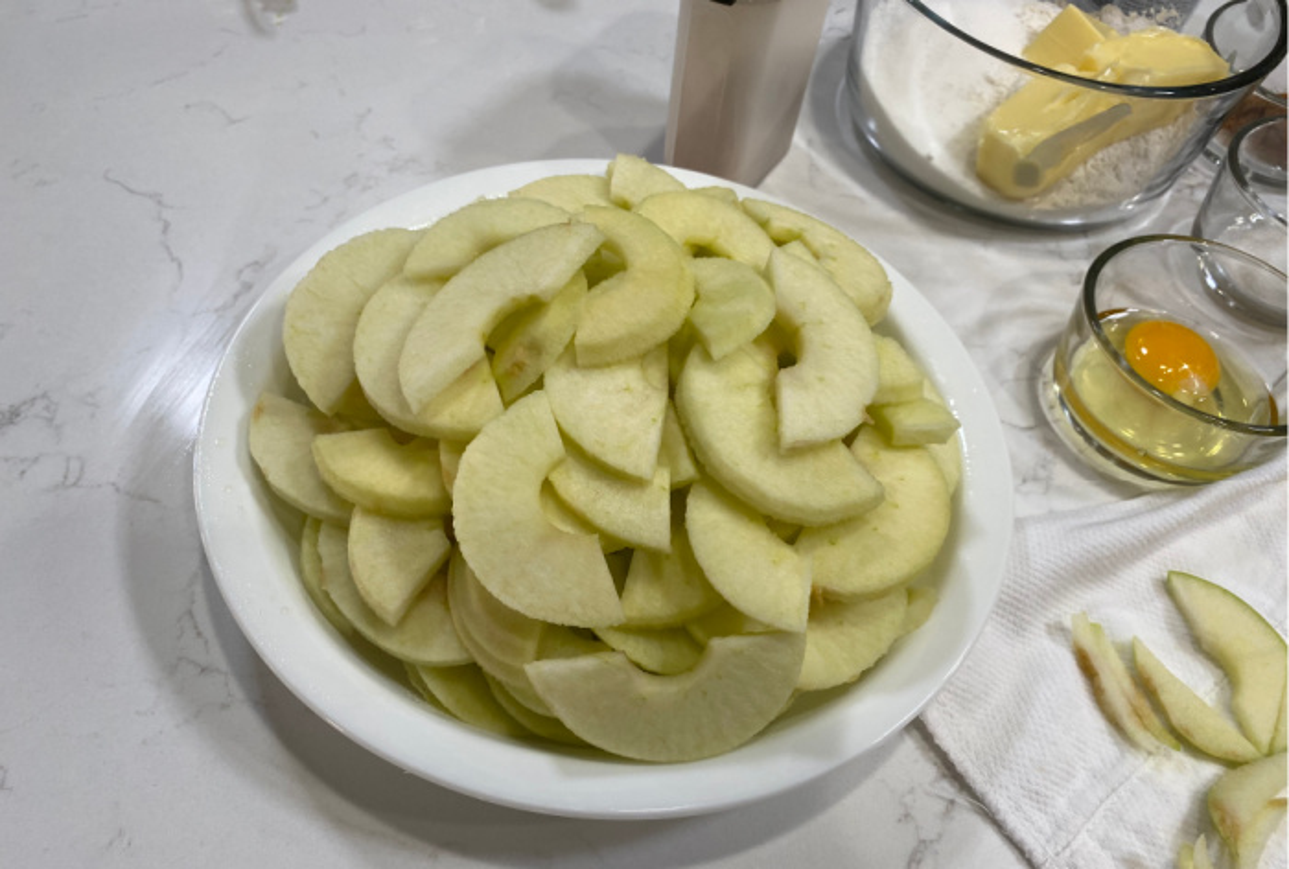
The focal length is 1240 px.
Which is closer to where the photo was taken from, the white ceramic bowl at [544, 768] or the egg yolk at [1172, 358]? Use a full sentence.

Comparing how far the white ceramic bowl at [544, 768] and the egg yolk at [1172, 358] are from the camera, the nearer is the white ceramic bowl.

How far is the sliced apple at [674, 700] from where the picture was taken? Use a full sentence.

The sliced apple at [674, 700] lies at roughly 32.4 centimetres from the camera.

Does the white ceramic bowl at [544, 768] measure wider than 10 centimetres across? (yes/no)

yes

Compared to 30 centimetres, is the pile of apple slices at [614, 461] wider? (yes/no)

no

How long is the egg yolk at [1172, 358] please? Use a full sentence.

End to end, the egg yolk at [1172, 358] spans about 4.2 centimetres.

